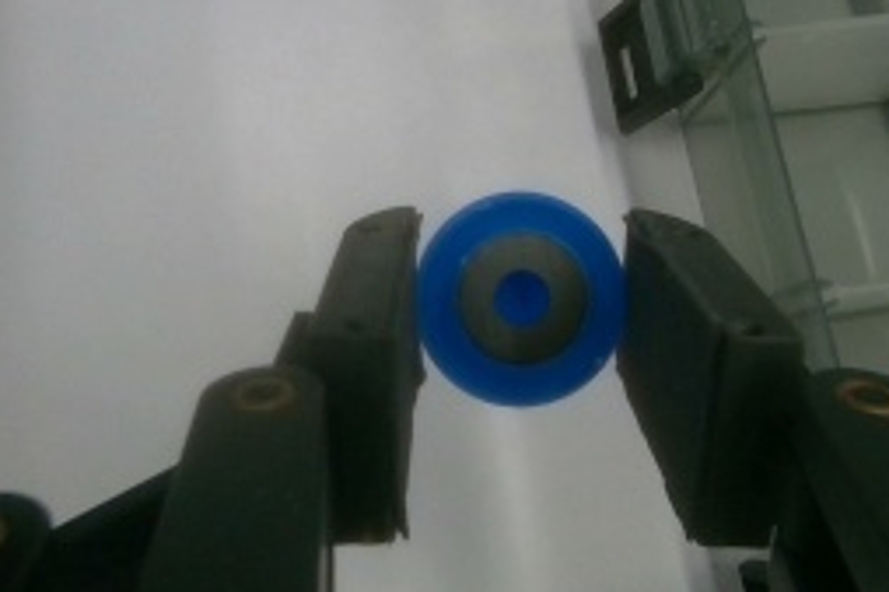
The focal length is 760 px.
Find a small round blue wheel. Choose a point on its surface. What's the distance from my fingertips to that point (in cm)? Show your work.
Where the fingertips would meet: pixel (510, 261), depth ~ 11.2 cm
Small round blue wheel: pixel (519, 299), depth ~ 9.2 cm
Ahead = object depth - fingertip depth = 9.2 - 11.2 = -2.0 cm
Right of the fingertips ~ 0.0 cm
Down from the fingertips ~ 0.3 cm
Straight-line distance = sqrt(ahead**2 + right**2 + down**2) = sqrt((-2.0)**2 + 0.0**2 + 0.3**2) = 2.0 cm
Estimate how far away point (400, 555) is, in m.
0.149
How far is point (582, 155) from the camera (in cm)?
17.5
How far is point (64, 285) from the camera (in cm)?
15.7
